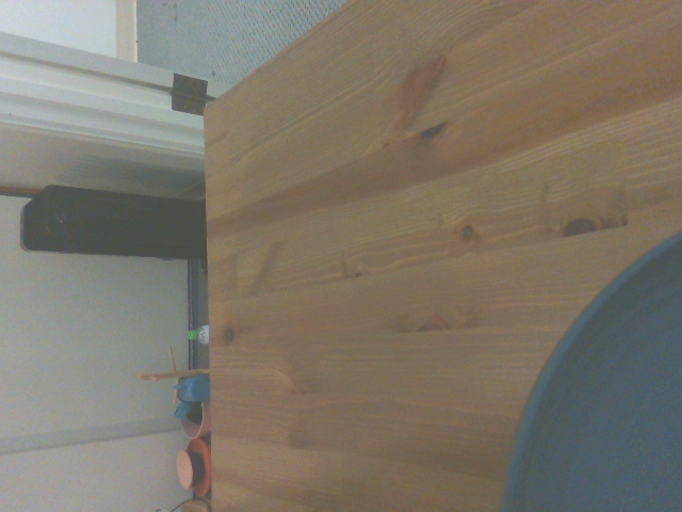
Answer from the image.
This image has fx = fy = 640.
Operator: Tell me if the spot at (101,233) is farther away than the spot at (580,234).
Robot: yes
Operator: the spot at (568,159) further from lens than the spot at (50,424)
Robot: no
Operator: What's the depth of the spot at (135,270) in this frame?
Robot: 2.26 m from the camera.
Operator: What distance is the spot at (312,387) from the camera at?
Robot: 0.55 m.
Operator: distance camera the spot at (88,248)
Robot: About 1.86 m from the camera.
